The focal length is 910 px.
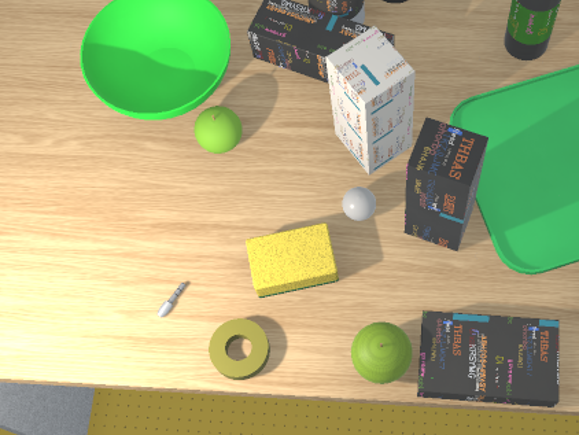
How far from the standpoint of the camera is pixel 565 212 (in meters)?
1.124

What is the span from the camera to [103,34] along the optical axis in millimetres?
1248

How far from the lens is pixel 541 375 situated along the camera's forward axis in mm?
1018

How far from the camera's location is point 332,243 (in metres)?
1.146

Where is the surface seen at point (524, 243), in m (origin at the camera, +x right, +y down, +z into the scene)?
(0.294, 0.033, 1.115)

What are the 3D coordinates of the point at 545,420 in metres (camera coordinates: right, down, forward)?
(0.511, 0.406, 1.779)

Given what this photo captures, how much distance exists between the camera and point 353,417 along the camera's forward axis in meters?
1.823

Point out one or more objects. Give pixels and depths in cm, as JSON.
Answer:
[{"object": "box", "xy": [442, 183], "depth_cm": 95.5}]

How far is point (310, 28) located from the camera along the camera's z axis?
1.189 meters

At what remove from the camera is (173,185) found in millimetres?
1199

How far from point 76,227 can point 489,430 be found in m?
0.986

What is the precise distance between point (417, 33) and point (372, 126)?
252 millimetres

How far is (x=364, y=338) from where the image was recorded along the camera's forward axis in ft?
3.396
